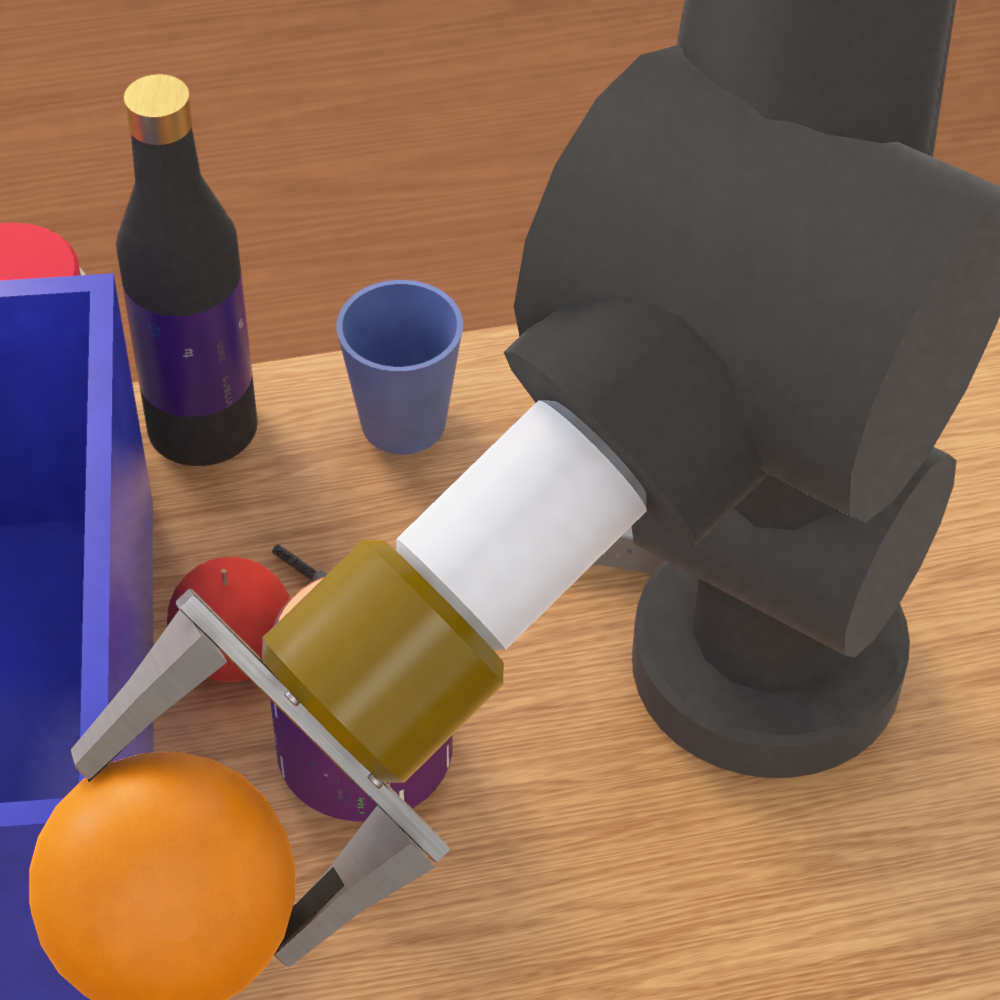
Estimate the camera's range to the spot at column 504, row 811.
=> Looks like 1.093 metres.
Need depth of the cup at column 401, row 340 from the camera.
=> Maybe 1.235 metres.
At what distance from the camera does the spot at column 472, row 322 appear?
=> About 2.469 metres.
How far off is the bottle at column 183, row 288 from whoever took this picture?
=> 1.126 metres or so.
